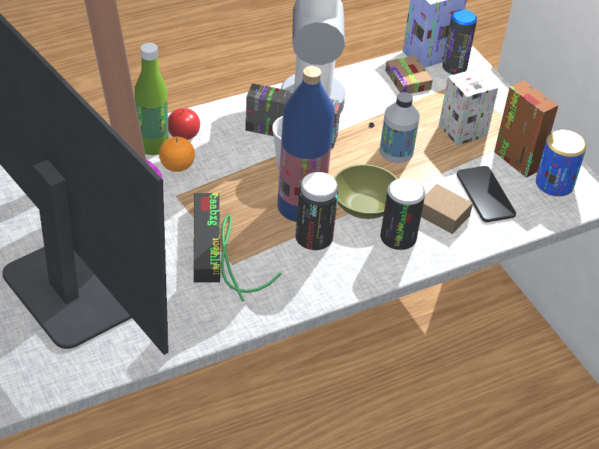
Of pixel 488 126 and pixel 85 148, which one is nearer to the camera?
pixel 85 148

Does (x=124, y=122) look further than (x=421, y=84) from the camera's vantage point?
No

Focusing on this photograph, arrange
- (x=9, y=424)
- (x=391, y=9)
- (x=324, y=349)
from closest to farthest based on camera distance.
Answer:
(x=9, y=424) → (x=324, y=349) → (x=391, y=9)

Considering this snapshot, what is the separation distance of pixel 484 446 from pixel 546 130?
30.49 inches

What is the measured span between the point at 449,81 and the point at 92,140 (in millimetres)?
877

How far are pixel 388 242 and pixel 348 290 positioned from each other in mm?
130

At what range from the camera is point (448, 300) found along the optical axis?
2876 millimetres

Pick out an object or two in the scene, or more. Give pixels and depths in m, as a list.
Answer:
- phone [486,194]: 2.202 m
- monitor [79,207]: 1.775 m

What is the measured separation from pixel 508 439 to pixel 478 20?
1.597 metres

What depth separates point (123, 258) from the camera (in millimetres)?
1711

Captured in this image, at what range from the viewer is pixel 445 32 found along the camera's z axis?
243.5 centimetres

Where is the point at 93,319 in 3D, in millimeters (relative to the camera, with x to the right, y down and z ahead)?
(-340, 157, 1929)

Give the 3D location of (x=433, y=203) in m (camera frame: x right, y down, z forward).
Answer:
(0.245, -0.039, 2.136)

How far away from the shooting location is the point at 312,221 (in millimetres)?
2025

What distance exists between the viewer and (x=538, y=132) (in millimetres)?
2171

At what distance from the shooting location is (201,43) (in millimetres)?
3549

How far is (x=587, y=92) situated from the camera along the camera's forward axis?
8.013 feet

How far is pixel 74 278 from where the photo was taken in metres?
1.923
